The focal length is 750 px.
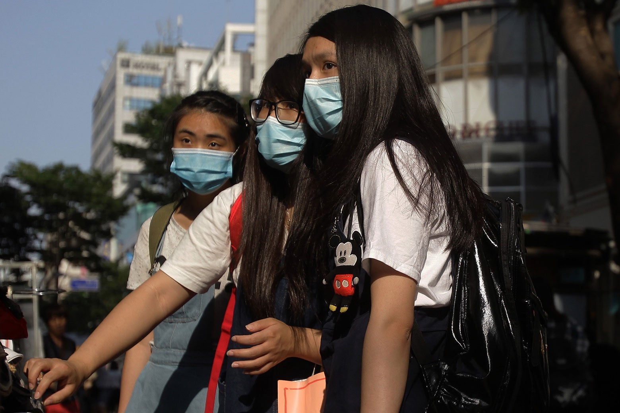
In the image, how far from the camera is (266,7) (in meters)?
51.5

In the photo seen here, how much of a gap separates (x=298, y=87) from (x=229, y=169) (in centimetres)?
75

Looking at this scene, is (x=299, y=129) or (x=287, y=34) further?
(x=287, y=34)

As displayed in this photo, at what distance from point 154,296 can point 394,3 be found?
2635 centimetres

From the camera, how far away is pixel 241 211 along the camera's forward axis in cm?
237

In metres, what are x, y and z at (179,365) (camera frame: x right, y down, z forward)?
(-0.48, 0.59, 2.79)

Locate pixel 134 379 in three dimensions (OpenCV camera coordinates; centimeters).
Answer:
(-70, 69, 302)

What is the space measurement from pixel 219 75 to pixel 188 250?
53746mm

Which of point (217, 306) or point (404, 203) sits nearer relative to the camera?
point (404, 203)

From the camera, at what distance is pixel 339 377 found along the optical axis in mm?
1823

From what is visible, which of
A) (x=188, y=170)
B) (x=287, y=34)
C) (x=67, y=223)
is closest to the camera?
(x=188, y=170)

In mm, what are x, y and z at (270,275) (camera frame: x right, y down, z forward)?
(-117, 203, 2232)

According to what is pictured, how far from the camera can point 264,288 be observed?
222 cm

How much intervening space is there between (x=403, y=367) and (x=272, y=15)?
49657 millimetres

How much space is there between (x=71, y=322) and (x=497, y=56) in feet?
75.4

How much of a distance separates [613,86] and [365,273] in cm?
619

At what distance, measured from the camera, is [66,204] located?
3009 centimetres

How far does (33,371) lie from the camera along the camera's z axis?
171 centimetres

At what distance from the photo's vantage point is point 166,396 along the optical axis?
8.89ft

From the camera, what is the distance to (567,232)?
35.9 feet

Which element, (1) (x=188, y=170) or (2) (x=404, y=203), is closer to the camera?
(2) (x=404, y=203)

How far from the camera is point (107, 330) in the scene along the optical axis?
6.50 ft

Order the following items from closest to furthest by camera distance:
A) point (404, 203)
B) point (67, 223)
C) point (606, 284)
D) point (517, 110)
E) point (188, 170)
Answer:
1. point (404, 203)
2. point (188, 170)
3. point (606, 284)
4. point (517, 110)
5. point (67, 223)
